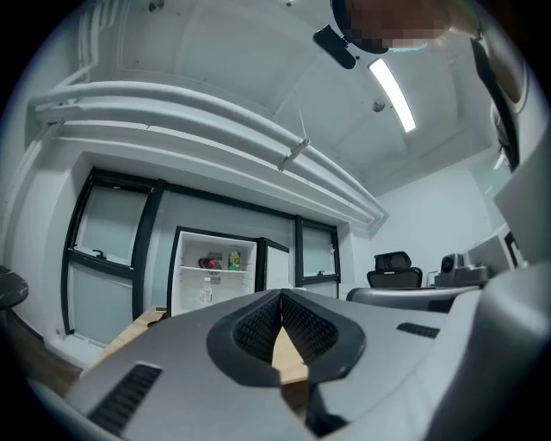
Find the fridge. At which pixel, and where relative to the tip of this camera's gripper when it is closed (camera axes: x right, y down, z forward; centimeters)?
(215, 276), offset (-37.2, 27.7, 58.6)

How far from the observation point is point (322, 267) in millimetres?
1915

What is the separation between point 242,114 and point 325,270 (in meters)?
2.18

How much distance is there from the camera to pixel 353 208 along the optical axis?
2.06m

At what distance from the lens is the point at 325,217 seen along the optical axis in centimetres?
190.8

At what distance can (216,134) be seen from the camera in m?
0.85

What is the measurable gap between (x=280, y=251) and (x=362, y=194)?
1522mm

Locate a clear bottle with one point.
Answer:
[204, 296]

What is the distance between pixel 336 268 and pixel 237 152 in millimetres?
2193

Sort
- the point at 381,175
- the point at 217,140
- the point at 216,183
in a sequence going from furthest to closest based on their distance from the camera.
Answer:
1. the point at 381,175
2. the point at 216,183
3. the point at 217,140

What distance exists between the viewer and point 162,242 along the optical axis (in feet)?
3.04

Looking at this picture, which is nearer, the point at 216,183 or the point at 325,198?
the point at 216,183

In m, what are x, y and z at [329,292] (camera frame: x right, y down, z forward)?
(0.829, 1.127, 1.828)

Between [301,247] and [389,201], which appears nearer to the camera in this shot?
[301,247]

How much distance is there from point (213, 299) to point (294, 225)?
1.36m

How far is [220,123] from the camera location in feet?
2.75

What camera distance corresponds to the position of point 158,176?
939 millimetres

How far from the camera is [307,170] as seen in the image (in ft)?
4.14

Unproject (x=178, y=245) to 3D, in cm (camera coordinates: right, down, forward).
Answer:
(-42.9, 10.3, 48.3)

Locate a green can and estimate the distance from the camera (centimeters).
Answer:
[234, 259], 67.4 centimeters
